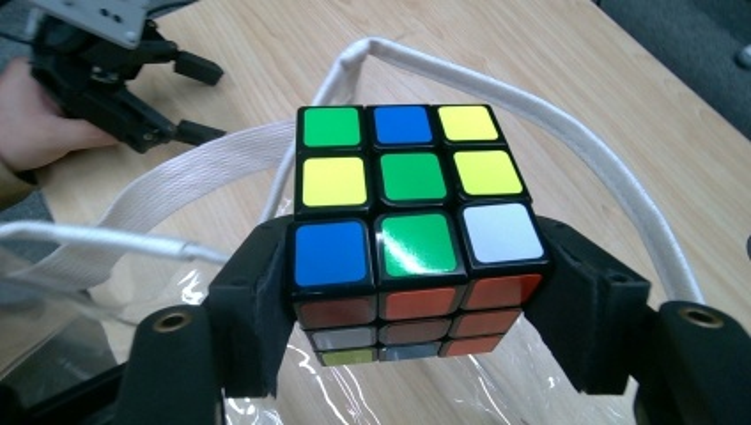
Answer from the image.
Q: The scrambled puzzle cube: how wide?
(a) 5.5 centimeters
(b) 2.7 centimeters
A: a
